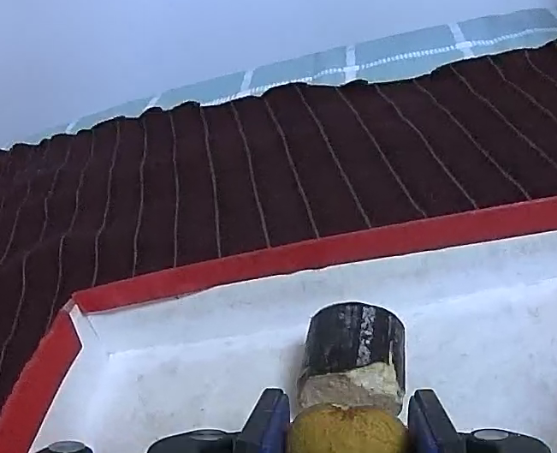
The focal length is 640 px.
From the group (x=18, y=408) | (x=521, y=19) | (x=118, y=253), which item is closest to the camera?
(x=18, y=408)

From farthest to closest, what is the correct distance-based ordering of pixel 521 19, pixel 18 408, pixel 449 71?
1. pixel 521 19
2. pixel 449 71
3. pixel 18 408

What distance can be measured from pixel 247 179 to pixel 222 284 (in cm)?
13.7

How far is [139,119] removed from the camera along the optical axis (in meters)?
0.526

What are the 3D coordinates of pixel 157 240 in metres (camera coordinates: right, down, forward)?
(-0.068, 0.007, 0.352)

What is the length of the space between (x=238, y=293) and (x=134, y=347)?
2.11 inches

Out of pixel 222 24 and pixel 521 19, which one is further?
pixel 222 24

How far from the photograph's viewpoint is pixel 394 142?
1.193ft

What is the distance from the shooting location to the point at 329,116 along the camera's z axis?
0.416 metres

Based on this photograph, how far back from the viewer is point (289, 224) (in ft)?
1.062

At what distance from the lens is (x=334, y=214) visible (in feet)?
1.048

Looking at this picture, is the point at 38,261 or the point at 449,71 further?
the point at 449,71

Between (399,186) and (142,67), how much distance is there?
62.8 centimetres

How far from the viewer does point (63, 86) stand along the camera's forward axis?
904 millimetres

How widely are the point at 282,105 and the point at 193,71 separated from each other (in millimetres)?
438

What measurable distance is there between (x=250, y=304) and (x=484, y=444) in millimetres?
157

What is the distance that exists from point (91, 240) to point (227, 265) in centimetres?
15.7

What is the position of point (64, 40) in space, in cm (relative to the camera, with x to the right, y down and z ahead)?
(-31.1, -26.6, 86.2)

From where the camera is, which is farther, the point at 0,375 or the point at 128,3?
the point at 128,3

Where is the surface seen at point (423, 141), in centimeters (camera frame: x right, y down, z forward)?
(8.1, -4.8, 35.4)

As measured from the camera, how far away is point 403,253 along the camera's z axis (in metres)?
0.234

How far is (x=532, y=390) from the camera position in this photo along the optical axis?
192mm

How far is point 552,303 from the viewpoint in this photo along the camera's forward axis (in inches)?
8.67
